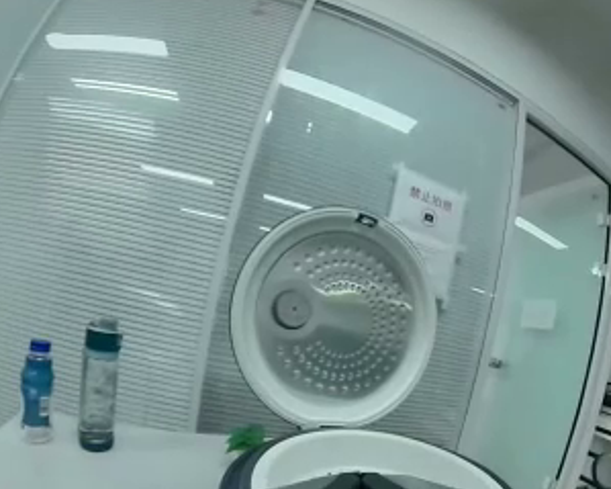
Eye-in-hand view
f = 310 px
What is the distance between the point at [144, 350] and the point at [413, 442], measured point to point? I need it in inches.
Approximately 36.9 in.
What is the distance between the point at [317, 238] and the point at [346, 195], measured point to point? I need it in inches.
Approximately 31.7 in.
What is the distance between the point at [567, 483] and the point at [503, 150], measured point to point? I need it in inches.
Approximately 77.9 in.
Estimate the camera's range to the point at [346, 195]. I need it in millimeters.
The point at [346, 195] sits about 1142 mm away.
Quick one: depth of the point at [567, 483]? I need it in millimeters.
1069 mm, roughly.
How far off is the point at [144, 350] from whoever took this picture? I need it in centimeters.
Around 93.9 cm.
